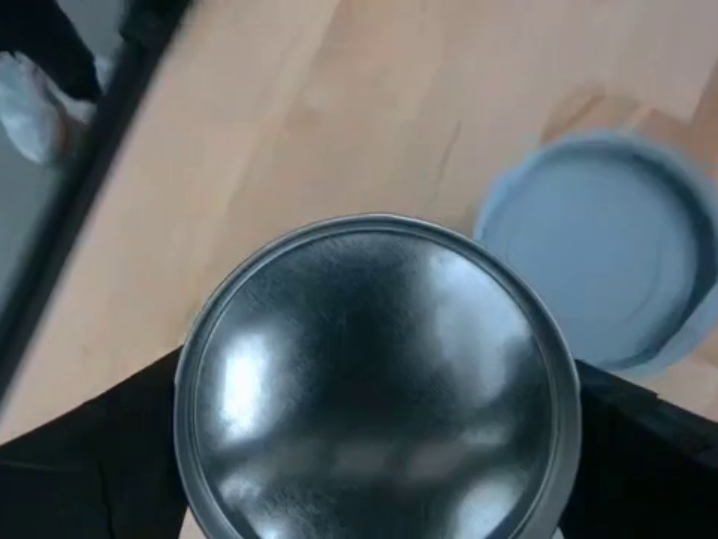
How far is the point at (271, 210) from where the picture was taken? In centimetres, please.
About 18.8 cm
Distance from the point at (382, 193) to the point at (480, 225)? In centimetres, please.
About 6.5 cm
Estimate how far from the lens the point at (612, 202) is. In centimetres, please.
About 13.5 cm
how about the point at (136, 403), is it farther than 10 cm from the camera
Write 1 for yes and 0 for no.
0
